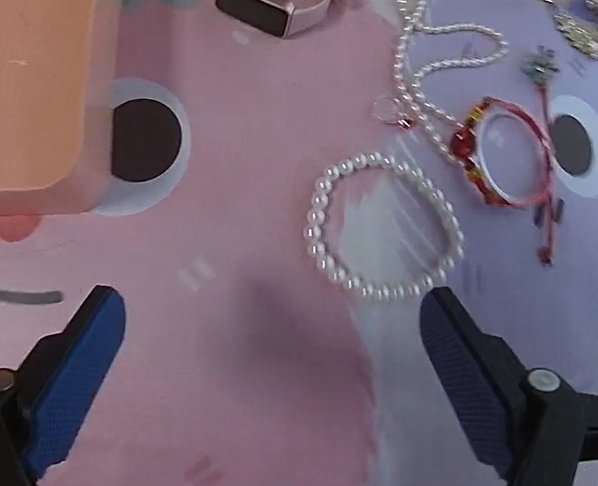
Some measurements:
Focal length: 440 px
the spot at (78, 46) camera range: 0.191 m.
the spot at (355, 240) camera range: 0.203 m.
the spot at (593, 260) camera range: 0.225 m.
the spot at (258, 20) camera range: 0.203 m.
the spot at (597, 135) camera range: 0.239 m.
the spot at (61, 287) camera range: 0.179 m.
